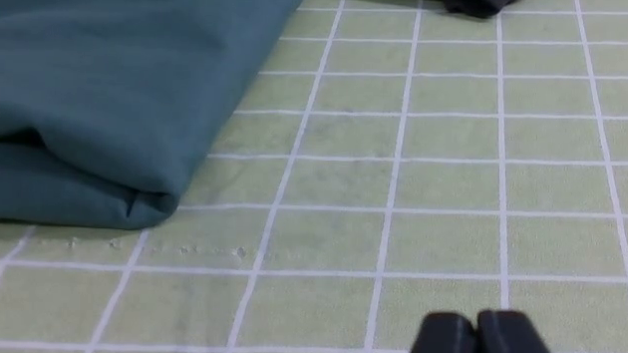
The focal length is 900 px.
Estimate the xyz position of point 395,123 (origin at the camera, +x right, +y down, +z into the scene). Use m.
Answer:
(0.039, -0.026, 0.433)

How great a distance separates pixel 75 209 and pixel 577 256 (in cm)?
19.7

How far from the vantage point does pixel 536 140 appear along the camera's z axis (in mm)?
413

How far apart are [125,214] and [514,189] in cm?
15.9

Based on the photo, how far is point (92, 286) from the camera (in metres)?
0.350

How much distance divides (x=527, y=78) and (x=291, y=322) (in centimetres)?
20.7

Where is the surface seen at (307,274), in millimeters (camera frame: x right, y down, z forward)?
(-2, 37, 345)

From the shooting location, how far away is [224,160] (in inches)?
16.37

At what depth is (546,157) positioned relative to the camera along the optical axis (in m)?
0.401

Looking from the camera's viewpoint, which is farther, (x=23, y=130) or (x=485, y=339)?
(x=23, y=130)

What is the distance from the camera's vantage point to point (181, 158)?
383 millimetres

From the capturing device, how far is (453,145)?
1.359ft

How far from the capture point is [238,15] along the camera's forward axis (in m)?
0.467

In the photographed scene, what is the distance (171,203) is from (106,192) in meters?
0.025

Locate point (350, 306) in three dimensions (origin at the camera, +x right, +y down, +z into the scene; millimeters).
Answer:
(13, 47, 329)

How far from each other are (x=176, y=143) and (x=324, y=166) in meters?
0.065

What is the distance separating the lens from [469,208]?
1.224ft

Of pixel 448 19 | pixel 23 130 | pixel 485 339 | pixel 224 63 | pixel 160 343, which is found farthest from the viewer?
pixel 448 19

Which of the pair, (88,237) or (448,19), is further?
(448,19)

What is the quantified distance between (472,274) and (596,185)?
0.265 feet

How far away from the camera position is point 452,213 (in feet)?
1.218

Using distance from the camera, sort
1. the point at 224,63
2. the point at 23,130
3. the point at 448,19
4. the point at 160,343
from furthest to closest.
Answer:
the point at 448,19 > the point at 224,63 > the point at 23,130 > the point at 160,343

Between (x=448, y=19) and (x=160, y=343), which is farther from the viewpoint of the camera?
(x=448, y=19)
